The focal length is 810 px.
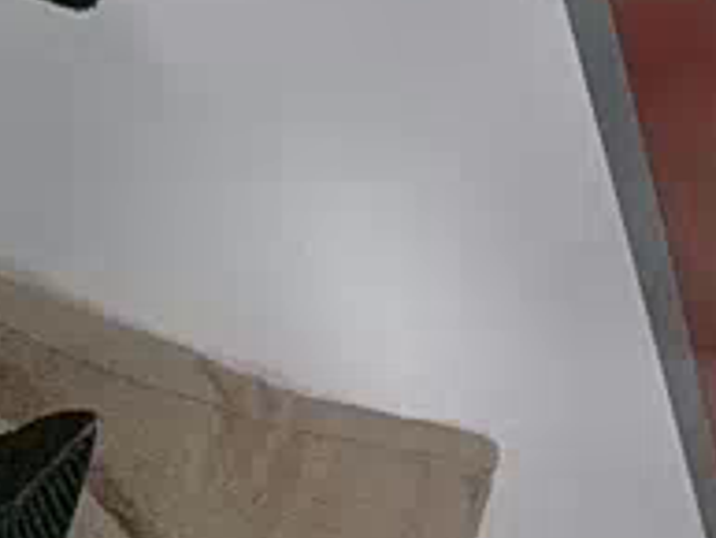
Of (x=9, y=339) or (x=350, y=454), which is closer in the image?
(x=9, y=339)

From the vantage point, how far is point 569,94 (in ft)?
1.602

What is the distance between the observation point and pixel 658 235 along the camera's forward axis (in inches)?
94.35

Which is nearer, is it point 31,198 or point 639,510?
point 31,198

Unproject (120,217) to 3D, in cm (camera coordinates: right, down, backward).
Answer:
(-8.5, -1.9, -29.5)

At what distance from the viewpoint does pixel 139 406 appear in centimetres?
30.3

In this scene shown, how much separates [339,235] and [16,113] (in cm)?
15.0

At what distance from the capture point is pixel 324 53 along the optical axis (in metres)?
0.352

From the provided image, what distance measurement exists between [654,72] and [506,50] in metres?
2.087

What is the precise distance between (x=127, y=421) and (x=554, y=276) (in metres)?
0.286

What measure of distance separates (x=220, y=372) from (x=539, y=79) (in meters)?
0.262

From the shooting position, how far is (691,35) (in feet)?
8.129

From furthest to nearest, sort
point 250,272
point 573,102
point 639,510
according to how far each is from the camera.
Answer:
point 639,510, point 573,102, point 250,272

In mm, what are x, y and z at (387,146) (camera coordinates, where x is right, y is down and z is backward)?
(15, -59, -384)

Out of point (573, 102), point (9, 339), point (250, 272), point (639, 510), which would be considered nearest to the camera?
point (9, 339)

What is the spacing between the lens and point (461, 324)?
438 millimetres

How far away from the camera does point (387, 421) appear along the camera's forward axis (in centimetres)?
38.6

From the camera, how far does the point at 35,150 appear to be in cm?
27.1

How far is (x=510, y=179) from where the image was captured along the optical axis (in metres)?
0.455

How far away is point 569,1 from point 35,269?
191.1 centimetres

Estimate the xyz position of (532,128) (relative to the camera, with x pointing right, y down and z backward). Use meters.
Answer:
(0.103, -0.083, -0.463)

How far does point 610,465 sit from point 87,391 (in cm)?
39.9
